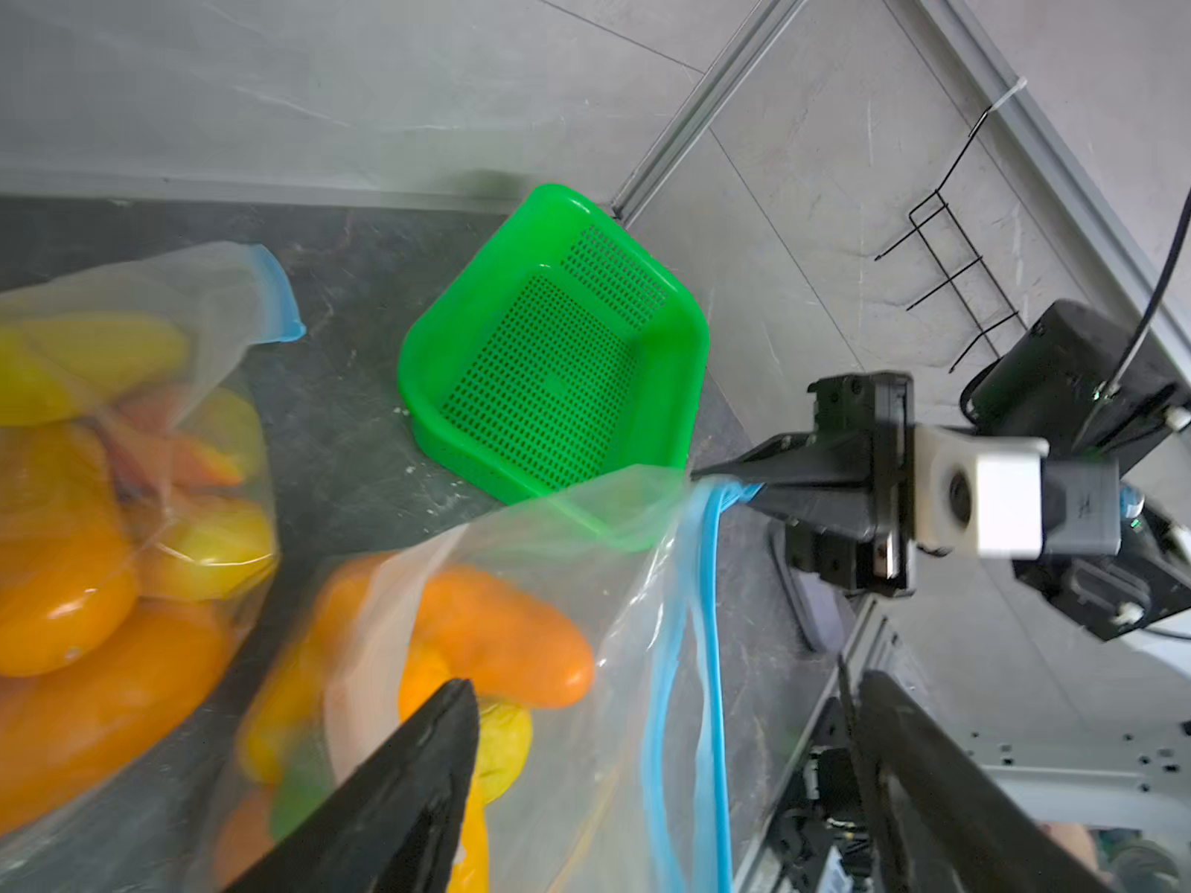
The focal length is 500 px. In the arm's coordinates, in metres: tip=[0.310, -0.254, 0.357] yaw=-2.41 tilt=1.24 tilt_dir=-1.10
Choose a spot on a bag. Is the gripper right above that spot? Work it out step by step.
Bag: pixel (112, 504)
Where the gripper would land: (327, 813)
Gap right in the picture ≈ -0.146 m
Gap up in the picture ≈ 0.100 m
Picture right, in the arm's axes = (cos(yaw), sin(yaw)) = (cos(-2.41), sin(-2.41)) = (-0.744, -0.668)
Picture up, in the arm's axes = (-sin(yaw), cos(yaw)) = (0.668, -0.744)
Move = gap right × picture right + gap up × picture up = -0.146 × (-0.744, -0.668) + 0.100 × (0.668, -0.744) = (0.175, 0.023) m
New position = tip + move = (0.310, -0.254) + (0.175, 0.023) = (0.485, -0.231) m
Distance to move = √(0.175² + 0.023²) = 0.177 m
Lined up (within 0.02 m)? 0.177 ≥ 0.02, so no
